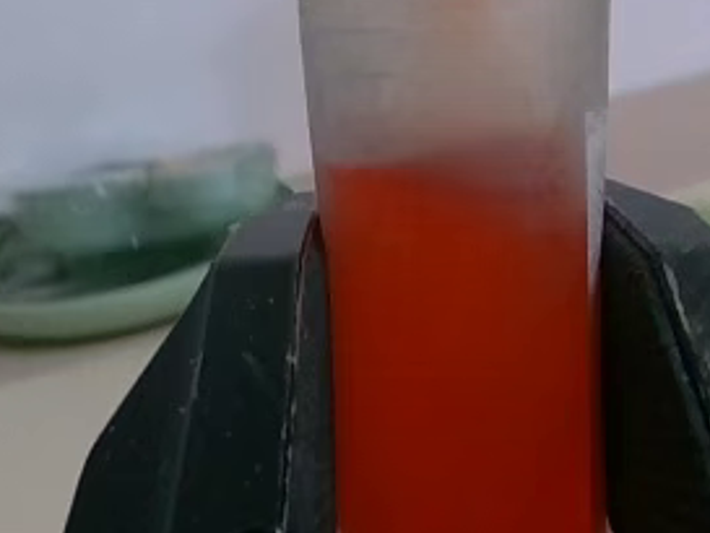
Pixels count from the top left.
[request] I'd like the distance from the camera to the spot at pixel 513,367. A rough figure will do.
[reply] Its depth is about 3 inches.
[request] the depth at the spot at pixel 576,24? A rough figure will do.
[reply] Approximately 3 inches.
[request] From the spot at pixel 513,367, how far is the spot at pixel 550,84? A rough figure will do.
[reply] That's roughly 1 inch.
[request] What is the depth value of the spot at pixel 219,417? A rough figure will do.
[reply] Its depth is about 3 inches.
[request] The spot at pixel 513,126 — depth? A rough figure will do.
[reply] The spot at pixel 513,126 sits about 3 inches away.
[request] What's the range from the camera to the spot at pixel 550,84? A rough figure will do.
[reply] Approximately 3 inches.
